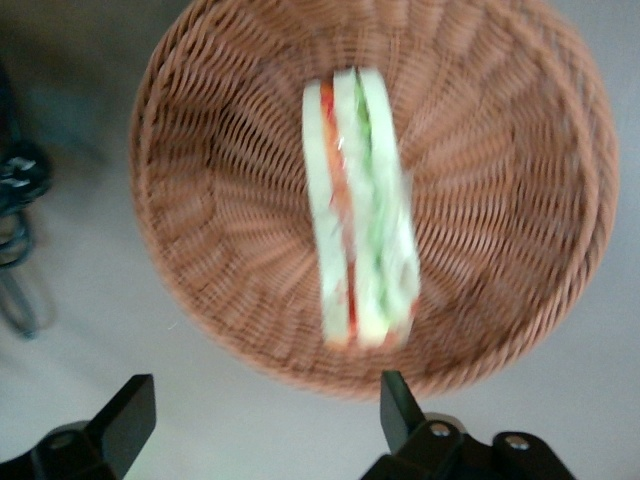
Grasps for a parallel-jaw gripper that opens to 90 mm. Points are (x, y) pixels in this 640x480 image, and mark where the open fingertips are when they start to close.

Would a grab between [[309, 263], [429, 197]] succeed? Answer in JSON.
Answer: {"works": true}

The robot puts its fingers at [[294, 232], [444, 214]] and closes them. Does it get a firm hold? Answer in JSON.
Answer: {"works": true}

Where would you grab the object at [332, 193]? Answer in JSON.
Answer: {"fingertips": [[300, 212], [431, 196]]}

